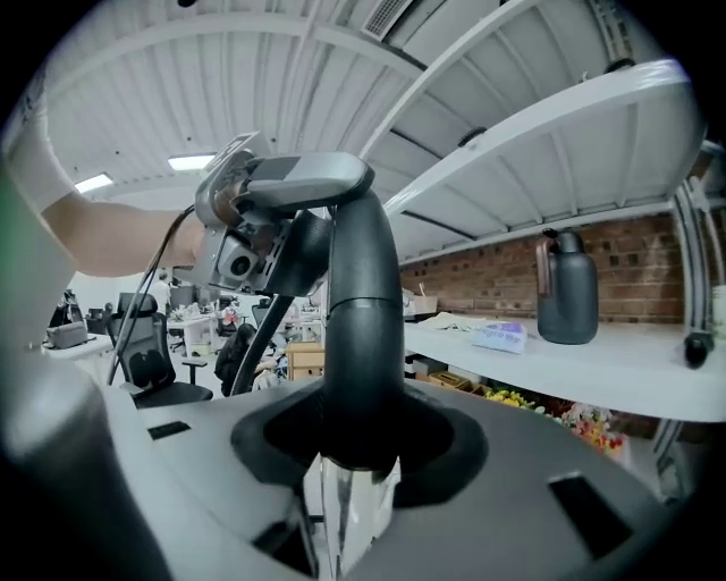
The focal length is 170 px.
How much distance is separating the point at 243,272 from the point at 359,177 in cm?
12.7

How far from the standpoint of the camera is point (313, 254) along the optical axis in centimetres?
15.9

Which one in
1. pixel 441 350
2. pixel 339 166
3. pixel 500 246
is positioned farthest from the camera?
pixel 500 246

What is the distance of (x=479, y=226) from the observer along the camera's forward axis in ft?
2.153

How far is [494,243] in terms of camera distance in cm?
76.3

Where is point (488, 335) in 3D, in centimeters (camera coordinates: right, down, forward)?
(23.2, 7.6, 26.9)

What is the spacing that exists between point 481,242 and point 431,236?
28.0 cm

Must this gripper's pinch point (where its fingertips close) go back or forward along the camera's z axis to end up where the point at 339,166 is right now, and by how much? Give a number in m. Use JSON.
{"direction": "back", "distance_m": 0.023}

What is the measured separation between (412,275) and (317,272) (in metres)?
1.291

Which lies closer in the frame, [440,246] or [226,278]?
[226,278]

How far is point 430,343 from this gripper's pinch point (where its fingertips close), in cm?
31.4

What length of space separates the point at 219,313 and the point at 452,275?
12.358 feet

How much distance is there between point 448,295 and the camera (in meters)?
1.053

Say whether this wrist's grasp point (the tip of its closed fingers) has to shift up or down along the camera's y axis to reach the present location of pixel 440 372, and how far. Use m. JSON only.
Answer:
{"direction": "down", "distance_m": 0.383}

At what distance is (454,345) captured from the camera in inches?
12.39

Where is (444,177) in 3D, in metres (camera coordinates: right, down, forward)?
(0.187, -0.264, 0.325)

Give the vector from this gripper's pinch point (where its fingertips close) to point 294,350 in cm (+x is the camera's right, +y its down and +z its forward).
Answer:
(-42.2, 30.5, 91.8)

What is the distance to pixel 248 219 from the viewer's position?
12.3 cm

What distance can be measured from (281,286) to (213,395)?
2.351 meters

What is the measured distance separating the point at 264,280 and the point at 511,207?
747mm

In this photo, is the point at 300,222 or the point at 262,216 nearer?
the point at 262,216

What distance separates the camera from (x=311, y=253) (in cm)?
15.9

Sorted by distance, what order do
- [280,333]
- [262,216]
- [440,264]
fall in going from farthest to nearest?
[280,333] → [440,264] → [262,216]

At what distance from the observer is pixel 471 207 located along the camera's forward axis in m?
0.501

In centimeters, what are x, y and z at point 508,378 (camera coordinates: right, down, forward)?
(22.8, 13.2, 20.3)

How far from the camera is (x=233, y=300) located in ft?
10.357

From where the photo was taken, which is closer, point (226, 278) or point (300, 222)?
point (226, 278)
